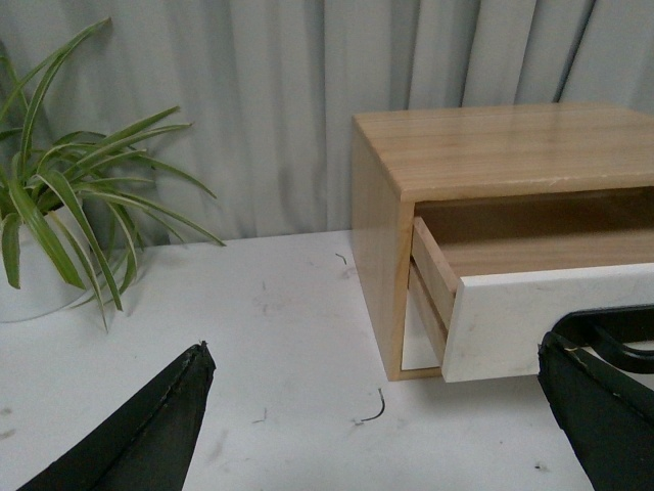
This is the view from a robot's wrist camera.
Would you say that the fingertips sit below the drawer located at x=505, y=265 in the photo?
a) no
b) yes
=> b
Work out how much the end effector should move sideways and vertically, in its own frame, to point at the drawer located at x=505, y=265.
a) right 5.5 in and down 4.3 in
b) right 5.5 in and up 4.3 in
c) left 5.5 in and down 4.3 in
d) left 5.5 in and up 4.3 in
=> a
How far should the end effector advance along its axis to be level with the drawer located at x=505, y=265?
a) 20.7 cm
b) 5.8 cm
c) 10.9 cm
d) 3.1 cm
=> a
